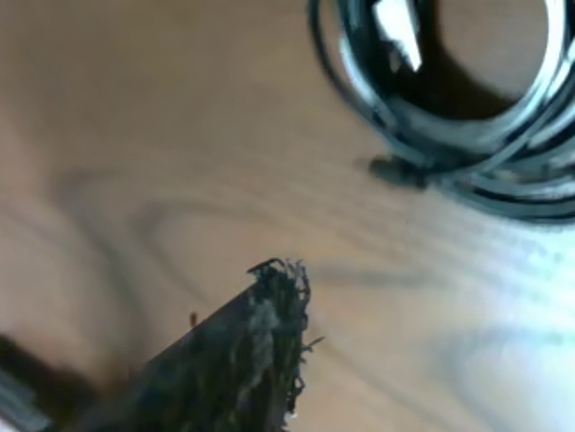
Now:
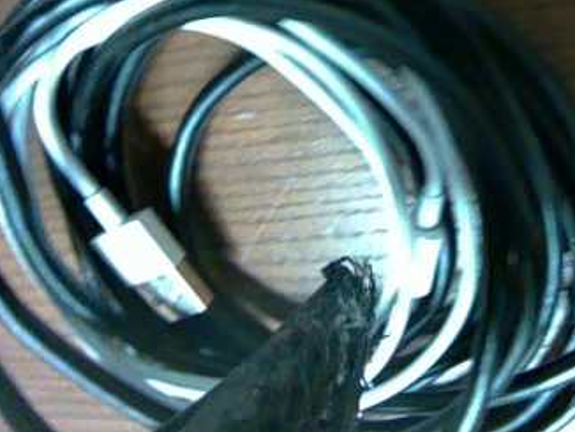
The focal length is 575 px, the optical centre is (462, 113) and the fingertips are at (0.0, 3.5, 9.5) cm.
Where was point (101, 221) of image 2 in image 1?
out of view
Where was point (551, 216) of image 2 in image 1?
out of view
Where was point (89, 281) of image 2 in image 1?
[361, 29]
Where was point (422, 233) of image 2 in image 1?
[566, 59]
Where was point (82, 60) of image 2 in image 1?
out of view
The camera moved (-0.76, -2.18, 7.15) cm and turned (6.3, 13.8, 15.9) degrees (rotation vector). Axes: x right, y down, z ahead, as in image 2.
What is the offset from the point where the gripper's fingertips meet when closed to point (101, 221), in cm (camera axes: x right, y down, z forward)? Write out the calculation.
Match in image 1: out of view, so can't triangulate
Depth by eye ≈ 12.2 cm
Right of the camera = (x − centre x) × depth / focal length = (101 − 462) × 12.2 / 575 = -7.7 cm
Down from the camera = (y − centre y) × depth / focal length = (221 − 113) × 12.2 / 575 = 2.3 cm
Offset = (right, down, depth) − fingertips = (-7.7, 2.3, 12.2) − (0.0, 3.5, 9.5) = (-7.7, -1.2, 2.7) cm
Between the fingers? no
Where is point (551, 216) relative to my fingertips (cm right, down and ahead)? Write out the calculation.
Match in image 1: out of view, so can't triangulate
Depth by eye ≈ 10.6 cm
Right of the camera = (x − centre x) × depth / focal length = (551 − 462) × 10.6 / 575 = 1.6 cm
Down from the camera = (y − centre y) × depth / focal length = (216 − 113) × 10.6 / 575 = 1.9 cm
Offset = (right, down, depth) − fingertips = (1.6, 1.9, 10.6) − (0.0, 3.5, 9.5) = (1.6, -1.6, 1.1) cm
Between the fingers? no
